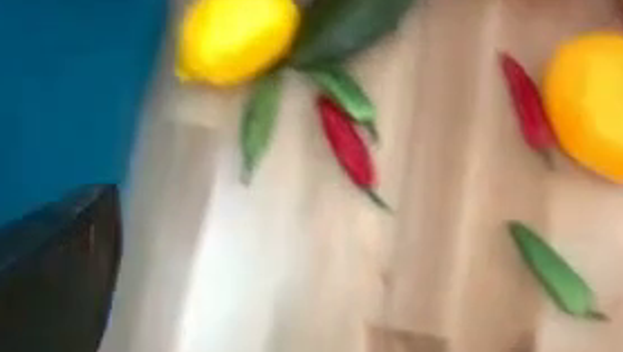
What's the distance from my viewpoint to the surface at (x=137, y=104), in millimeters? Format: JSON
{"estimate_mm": 380}
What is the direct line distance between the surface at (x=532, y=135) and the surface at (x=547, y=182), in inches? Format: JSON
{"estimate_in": 1.1}
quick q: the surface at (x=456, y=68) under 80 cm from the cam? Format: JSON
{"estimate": true}
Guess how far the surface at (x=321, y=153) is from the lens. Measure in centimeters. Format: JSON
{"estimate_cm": 38.6}
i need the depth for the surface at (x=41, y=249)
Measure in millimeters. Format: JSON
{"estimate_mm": 84}
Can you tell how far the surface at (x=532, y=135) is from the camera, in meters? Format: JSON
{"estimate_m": 0.380}
